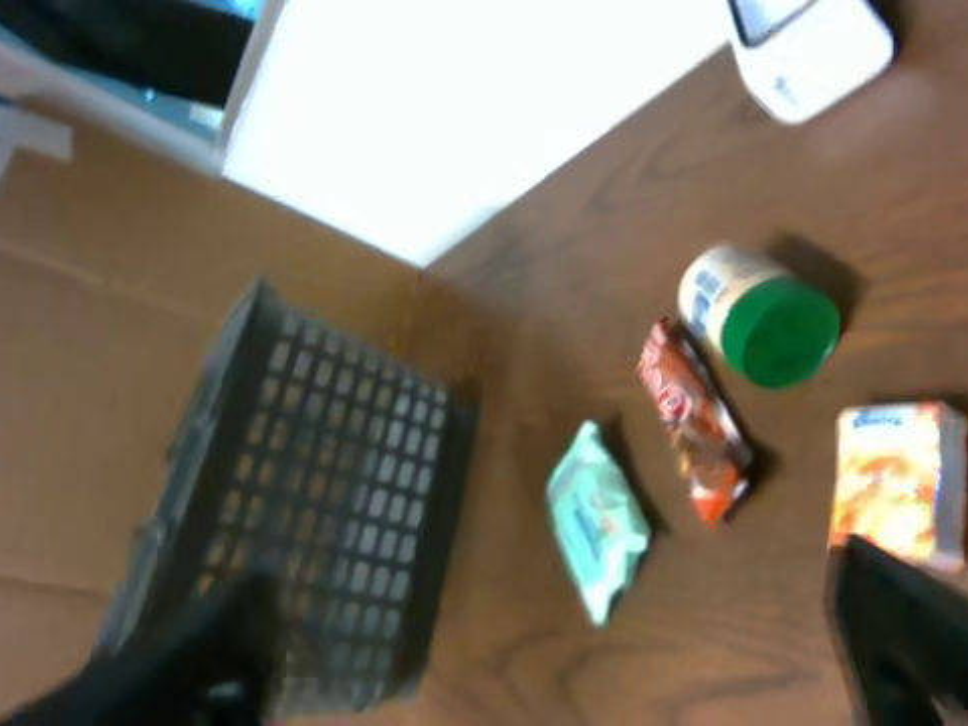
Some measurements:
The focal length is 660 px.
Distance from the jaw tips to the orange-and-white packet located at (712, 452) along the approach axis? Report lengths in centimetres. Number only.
28

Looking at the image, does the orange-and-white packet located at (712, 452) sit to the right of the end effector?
yes

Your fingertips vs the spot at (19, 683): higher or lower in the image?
higher

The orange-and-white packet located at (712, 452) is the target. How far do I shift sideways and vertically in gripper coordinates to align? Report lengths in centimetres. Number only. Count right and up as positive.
(11, -15)

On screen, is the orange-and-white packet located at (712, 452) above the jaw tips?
yes

